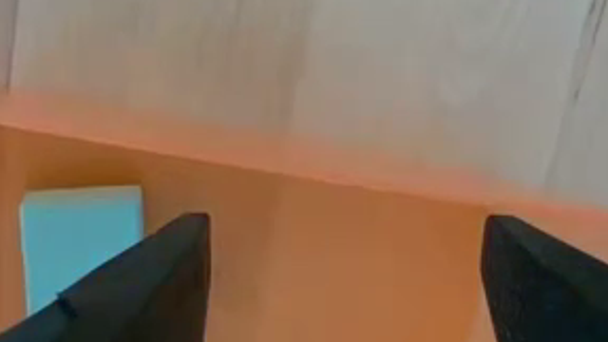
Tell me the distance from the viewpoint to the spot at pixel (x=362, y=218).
8.3 in
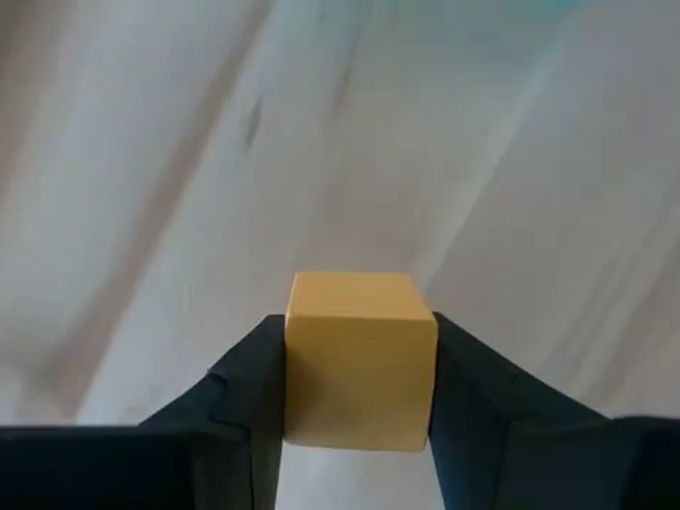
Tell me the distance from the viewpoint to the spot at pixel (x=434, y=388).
3.5 in
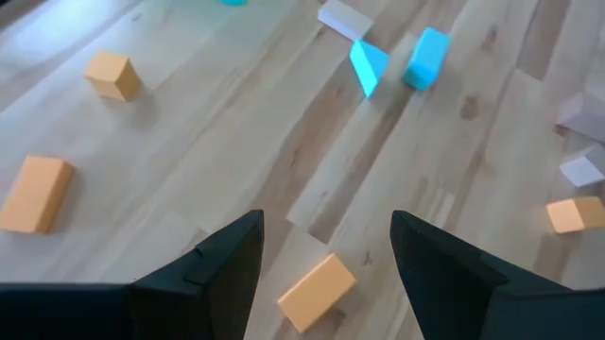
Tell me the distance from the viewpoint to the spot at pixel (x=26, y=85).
11.2 in
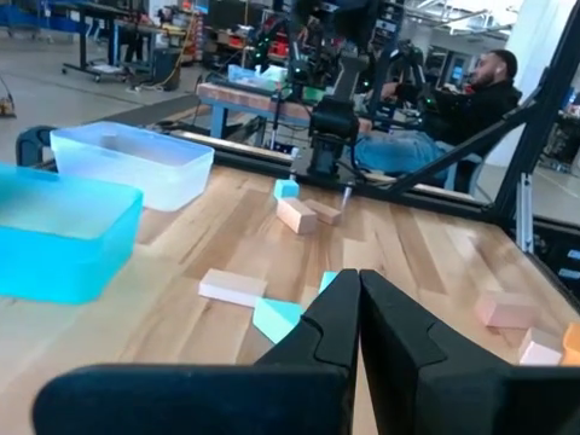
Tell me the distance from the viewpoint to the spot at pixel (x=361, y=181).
29.3 in
